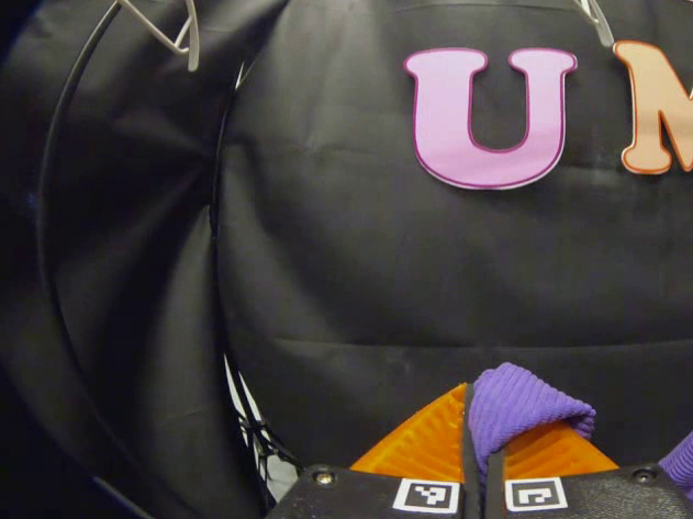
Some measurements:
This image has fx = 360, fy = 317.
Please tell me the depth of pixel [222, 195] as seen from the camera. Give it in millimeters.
587 mm
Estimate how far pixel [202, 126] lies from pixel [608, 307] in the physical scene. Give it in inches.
30.0 in
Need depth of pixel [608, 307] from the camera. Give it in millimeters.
441 mm
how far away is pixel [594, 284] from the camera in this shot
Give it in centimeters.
44.6 cm
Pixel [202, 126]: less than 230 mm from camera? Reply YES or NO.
NO
